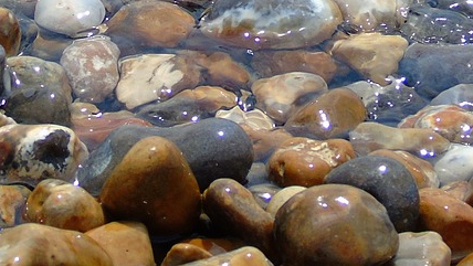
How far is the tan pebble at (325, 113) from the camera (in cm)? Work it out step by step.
Endpoints: (292, 133), (360, 98)
Real span ≈ 3.8 cm
Span in the image = √((360 - 292)² + (133 - 98)²) = 76 px
Focal length ≈ 4180 px
Distance = focal length × real span / span in the image = 4180 × 3.8 / 76 = 209.0 cm
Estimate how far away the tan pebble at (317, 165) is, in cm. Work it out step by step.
Endpoints: (270, 156), (356, 156)
Real span ≈ 4.1 cm
Span in the image = 356 - 270 = 86 px
Distance = focal length × real span / span in the image = 4180 × 4.1 / 86 = 199.3 cm
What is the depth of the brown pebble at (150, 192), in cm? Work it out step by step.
Endpoints: (99, 194), (201, 194)
Real span ≈ 4.8 cm
Span in the image = 201 - 99 = 102 px
Distance = focal length × real span / span in the image = 4180 × 4.8 / 102 = 196.7 cm
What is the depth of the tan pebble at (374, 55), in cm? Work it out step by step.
Endpoints: (330, 53), (404, 53)
Real span ≈ 3.7 cm
Span in the image = 404 - 330 = 74 px
Distance = focal length × real span / span in the image = 4180 × 3.7 / 74 = 209.0 cm
